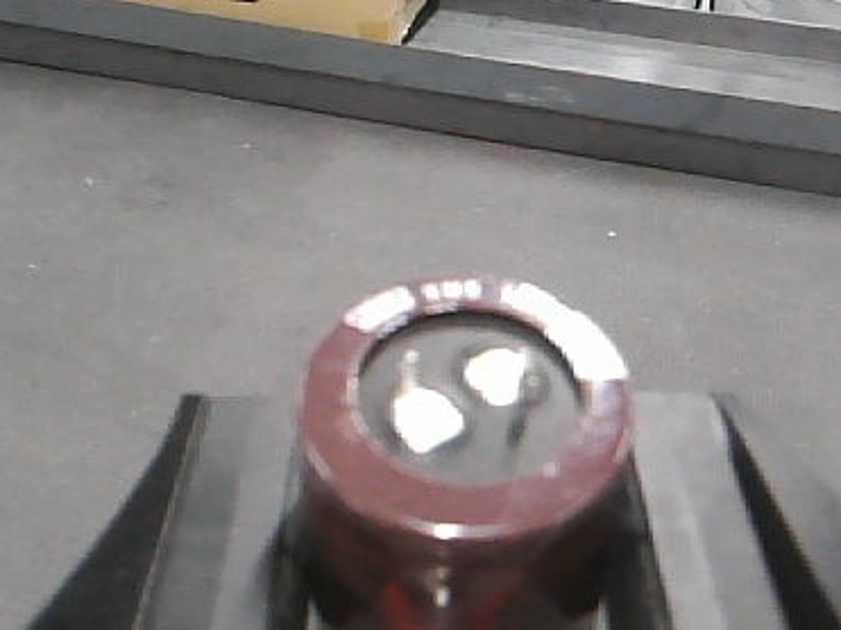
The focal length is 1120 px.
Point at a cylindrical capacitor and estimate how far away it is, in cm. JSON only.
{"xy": [465, 402], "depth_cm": 10.1}
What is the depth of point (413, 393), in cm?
10.1
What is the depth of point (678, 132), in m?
0.913
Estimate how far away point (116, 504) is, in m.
0.590
